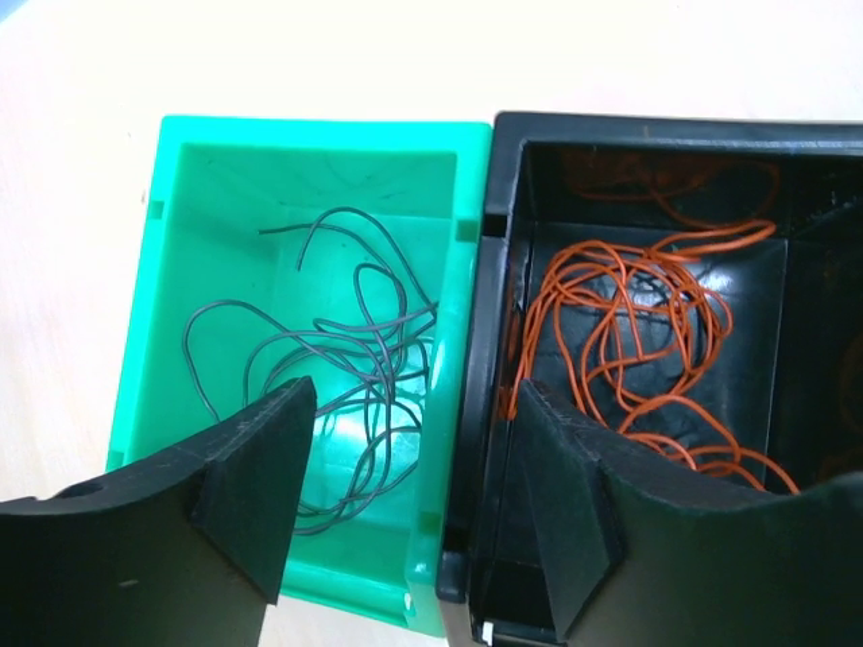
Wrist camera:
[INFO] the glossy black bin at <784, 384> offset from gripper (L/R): 13.5 cm to the right
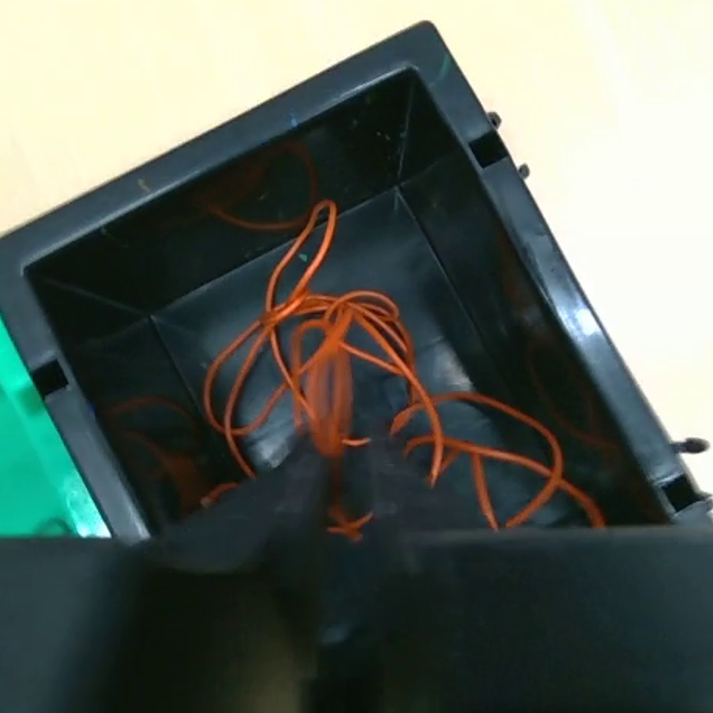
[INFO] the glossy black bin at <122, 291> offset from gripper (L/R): 6.5 cm to the left
